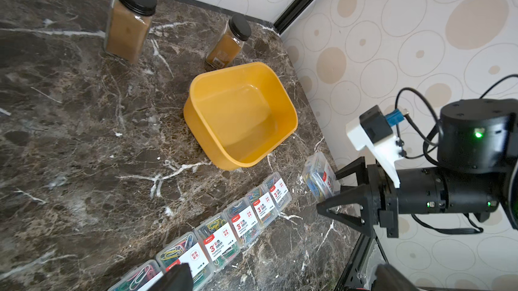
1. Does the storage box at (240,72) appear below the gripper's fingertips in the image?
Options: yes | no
no
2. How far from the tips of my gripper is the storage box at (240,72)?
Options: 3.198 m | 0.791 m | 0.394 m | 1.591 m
0.394 m
